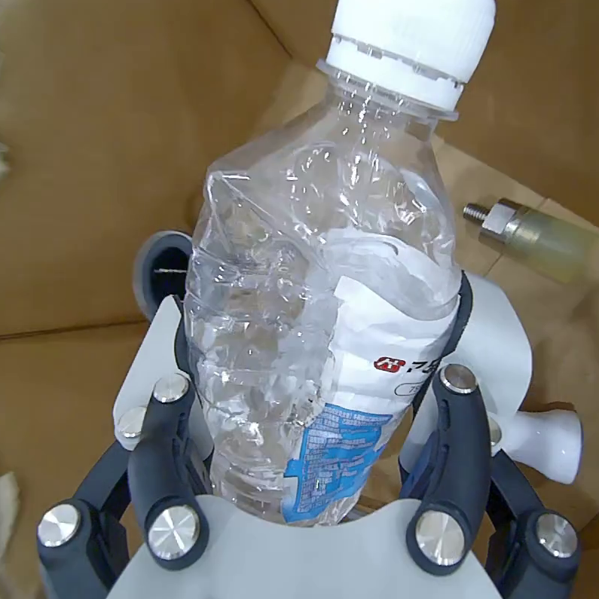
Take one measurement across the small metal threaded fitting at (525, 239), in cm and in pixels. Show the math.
True span ~ 2.6 cm
Edge pixels: (518, 260), (538, 209)
Span in pixels = sqrt((538 - 518)**2 + (260 - 209)**2) = 55 px
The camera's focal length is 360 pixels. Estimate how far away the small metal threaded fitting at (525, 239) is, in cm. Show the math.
Depth = focal length * true span / span in pixels = 360 * 2.6 / 55 = 17.0 cm
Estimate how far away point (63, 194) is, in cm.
17.4
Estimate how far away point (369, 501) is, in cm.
21.4
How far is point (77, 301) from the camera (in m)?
0.220
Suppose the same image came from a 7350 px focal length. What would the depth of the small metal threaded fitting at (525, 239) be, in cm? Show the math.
Depth = focal length * true span / span in pixels = 7350 * 2.6 / 55 = 347.5 cm
